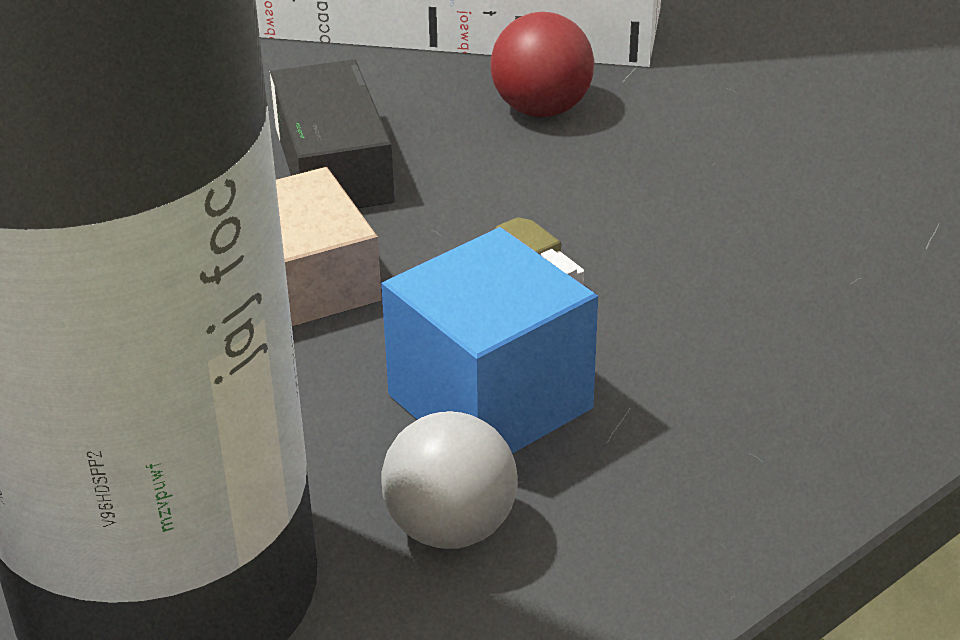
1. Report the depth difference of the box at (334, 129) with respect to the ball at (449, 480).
15.9 cm farther.
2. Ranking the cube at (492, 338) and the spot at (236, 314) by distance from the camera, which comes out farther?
My answer is the cube at (492, 338).
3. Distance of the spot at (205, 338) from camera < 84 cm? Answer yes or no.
yes
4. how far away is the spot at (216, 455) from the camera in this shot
Approximately 38.3 cm.
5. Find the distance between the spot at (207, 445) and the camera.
37.9 cm or so.
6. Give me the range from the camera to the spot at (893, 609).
Depth: 129.1 cm.
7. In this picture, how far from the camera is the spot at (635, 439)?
50.4 cm or so.
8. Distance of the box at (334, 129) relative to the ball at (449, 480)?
Estimated: 20.3 cm.
